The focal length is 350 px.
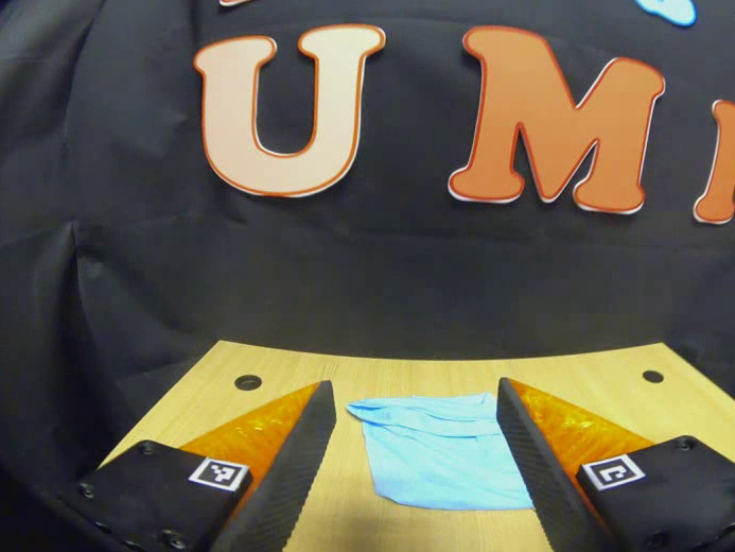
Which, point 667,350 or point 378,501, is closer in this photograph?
point 378,501

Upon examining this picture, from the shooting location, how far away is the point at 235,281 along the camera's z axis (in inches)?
23.60

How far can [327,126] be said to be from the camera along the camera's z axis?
0.444 m

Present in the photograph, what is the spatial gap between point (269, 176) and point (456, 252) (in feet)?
1.070

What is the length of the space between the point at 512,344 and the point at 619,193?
393 mm

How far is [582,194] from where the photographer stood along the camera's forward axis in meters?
0.442

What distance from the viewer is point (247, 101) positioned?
434mm

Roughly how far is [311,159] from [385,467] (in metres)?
0.523

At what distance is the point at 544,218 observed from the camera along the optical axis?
1.576ft

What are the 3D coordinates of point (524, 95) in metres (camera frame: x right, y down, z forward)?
(0.215, -0.288, 0.376)

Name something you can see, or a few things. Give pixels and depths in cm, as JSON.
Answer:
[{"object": "bare wooden table", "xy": [427, 375], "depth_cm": 65.3}]

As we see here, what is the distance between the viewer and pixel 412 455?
44.5 cm

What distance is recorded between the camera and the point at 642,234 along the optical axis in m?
0.465

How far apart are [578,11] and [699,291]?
2.425ft

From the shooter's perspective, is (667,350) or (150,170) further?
(667,350)

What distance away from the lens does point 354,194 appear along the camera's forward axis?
496 mm

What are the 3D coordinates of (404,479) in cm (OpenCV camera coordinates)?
(3.9, 32.6, 39.6)

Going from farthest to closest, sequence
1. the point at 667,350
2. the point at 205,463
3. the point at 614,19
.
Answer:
the point at 667,350
the point at 614,19
the point at 205,463
